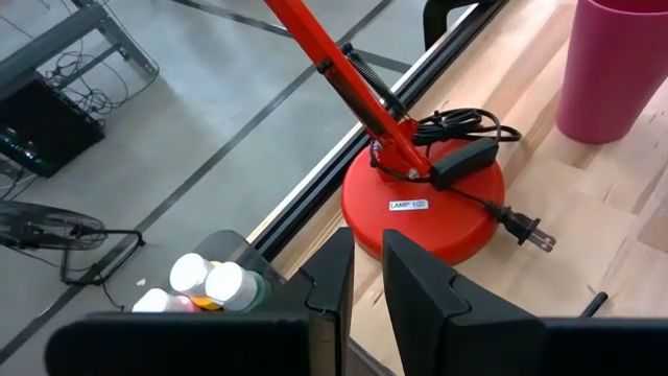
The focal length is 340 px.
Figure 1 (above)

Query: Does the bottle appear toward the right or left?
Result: Left.
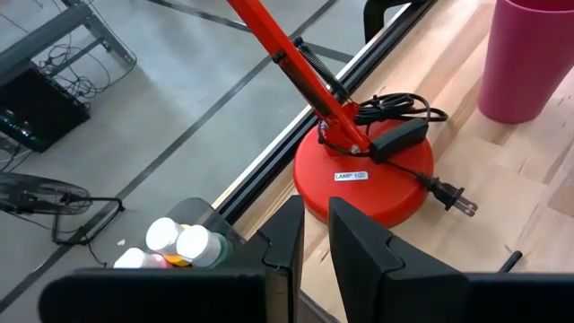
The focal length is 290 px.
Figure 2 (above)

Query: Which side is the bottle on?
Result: Left.
